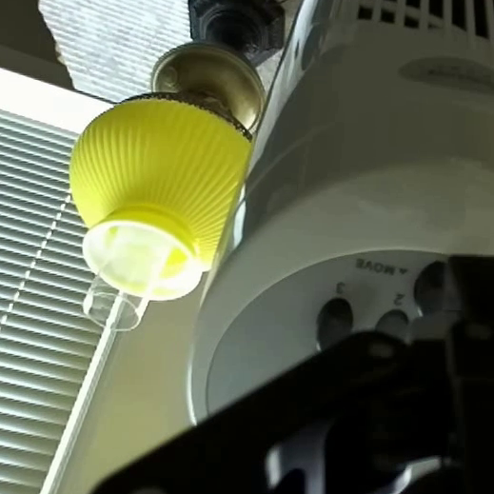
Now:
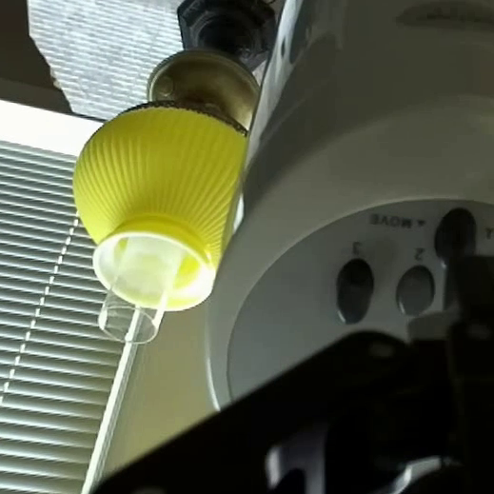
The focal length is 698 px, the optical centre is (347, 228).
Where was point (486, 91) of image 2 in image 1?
[475, 155]
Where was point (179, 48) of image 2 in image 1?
[186, 38]
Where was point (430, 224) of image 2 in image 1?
[411, 273]
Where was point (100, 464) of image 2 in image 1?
[71, 442]
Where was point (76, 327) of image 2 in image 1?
[59, 304]
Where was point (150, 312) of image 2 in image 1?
[134, 300]
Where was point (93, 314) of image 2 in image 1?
[77, 292]
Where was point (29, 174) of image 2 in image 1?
[26, 146]
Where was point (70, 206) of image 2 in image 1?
[64, 182]
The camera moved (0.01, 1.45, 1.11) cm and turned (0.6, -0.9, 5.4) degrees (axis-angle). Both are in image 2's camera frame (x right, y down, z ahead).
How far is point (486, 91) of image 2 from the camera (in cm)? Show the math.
In image 1: (475, 155)
Lens distortion: small
Corrected for the turn = (475, 155) rotated by (-0.6, 0.9, -5.4) degrees = (479, 150)
Parallax in y = 150 − 91 = 59 px
Pixels from centre = 150 − 228 = -78 px
Depth = (focal length × move down − pixels from centre × move ahead) ÷ parallax = (698 × 1.45 − (-78) × 1.11) ÷ 59 = (1012.1 − (-86.58)) ÷ 59 = 1098.68 ÷ 59 = 18.6 cm
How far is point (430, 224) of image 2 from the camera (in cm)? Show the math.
In image 1: (411, 273)
Lens distortion: small
Corrected for the turn = (411, 273) rotated by (-0.6, 0.9, -5.4) degrees = (426, 274)
Parallax in y = 274 − 224 = 50 px
Pixels from centre = 274 − 228 = 46 px
Depth = (focal length × move down − pixels from centre × move ahead) ÷ parallax = (698 × 1.45 − 46 × 1.11) ÷ 50 = (1012.1 − 51.06) ÷ 50 = 961.04 ÷ 50 = 19.2 cm
